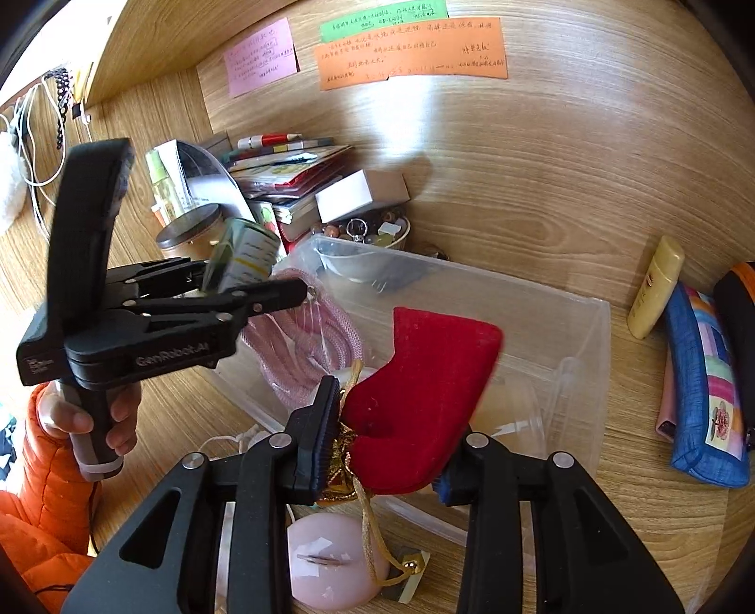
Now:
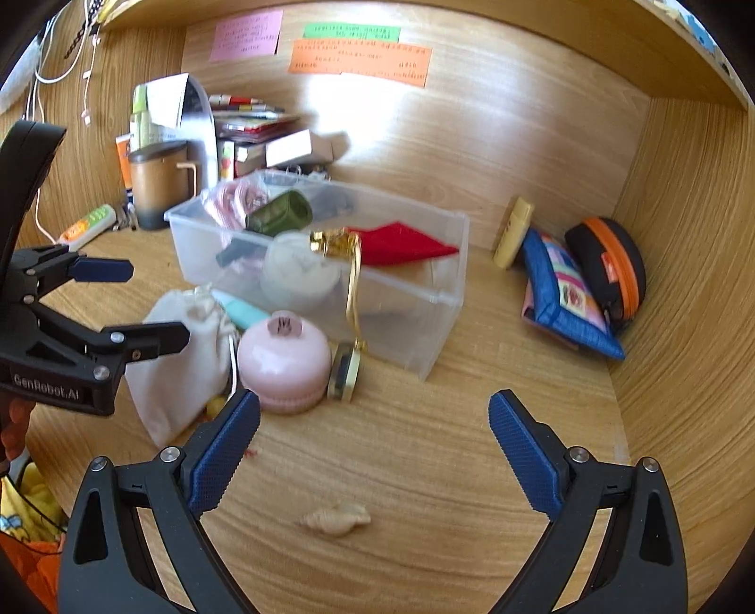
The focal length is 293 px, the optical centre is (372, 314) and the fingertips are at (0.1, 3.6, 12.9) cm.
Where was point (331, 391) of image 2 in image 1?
[391, 588]
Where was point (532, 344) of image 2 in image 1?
[663, 477]
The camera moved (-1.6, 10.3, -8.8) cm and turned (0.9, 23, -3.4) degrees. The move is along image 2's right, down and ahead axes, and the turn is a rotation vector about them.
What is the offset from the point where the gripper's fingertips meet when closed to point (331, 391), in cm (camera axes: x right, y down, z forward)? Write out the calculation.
Match in image 1: (391, 588)
Lens distortion: too large to triangulate
Depth ≈ 18.4 cm
Right of the camera ≈ -2.6 cm
Down from the camera ≈ 5.0 cm
From the fingertips = (right, down, depth) - fingertips = (-2.6, 5.0, 18.4) - (0.1, 3.6, 12.9) = (-2.7, 1.4, 5.5) cm
Is that point where the fingertips would close? no
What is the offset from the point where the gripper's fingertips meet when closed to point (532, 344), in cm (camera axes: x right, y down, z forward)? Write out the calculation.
Match in image 1: (663, 477)
Lens distortion: too large to triangulate
Depth ≈ 26.8 cm
Right of the camera ≈ 16.5 cm
Down from the camera ≈ 3.1 cm
From the fingertips = (right, down, depth) - fingertips = (16.5, 3.1, 26.8) - (0.1, 3.6, 12.9) = (16.4, -0.5, 13.9) cm
Is that point where the fingertips would close? no
